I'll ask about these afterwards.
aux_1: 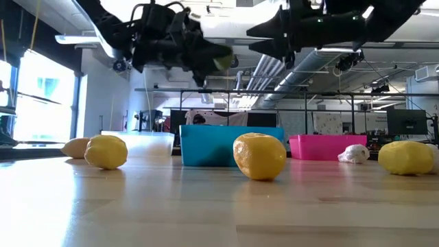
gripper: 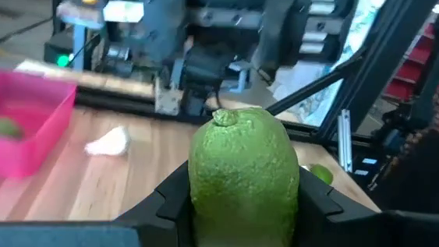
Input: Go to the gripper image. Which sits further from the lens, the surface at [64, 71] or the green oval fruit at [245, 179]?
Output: the surface at [64, 71]
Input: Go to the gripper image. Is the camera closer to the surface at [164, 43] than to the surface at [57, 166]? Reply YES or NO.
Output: YES
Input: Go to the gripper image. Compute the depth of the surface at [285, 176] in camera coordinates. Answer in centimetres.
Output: about 7.3 centimeters
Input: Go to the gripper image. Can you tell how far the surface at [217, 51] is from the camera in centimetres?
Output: about 21.6 centimeters
